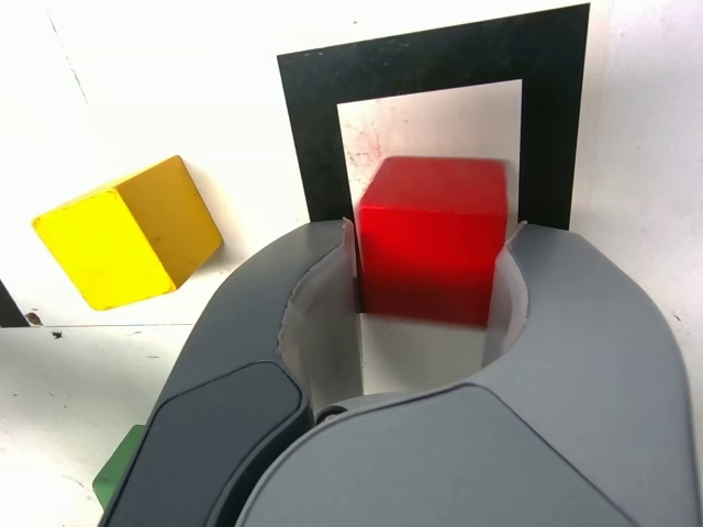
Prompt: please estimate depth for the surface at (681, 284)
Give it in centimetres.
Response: About 16.0 cm.

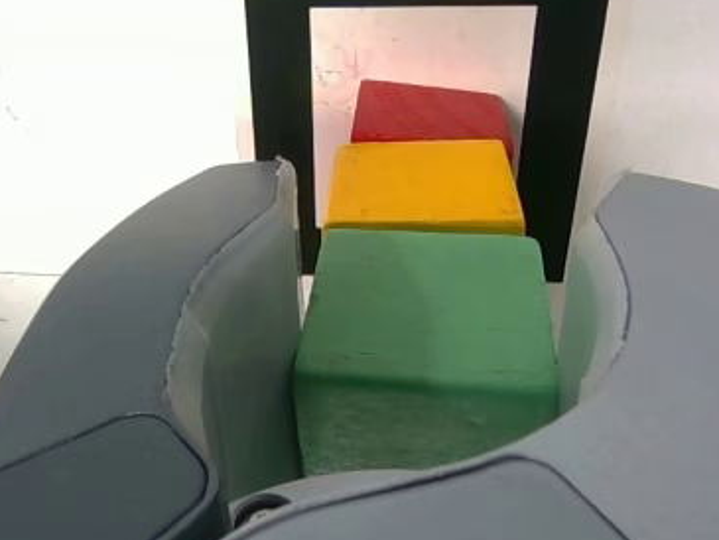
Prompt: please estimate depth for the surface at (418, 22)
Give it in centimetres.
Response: About 21.1 cm.

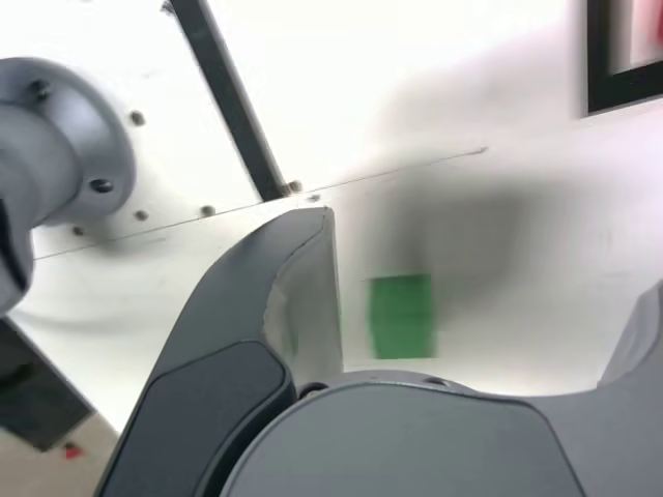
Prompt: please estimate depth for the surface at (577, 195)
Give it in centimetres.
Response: About 23.1 cm.

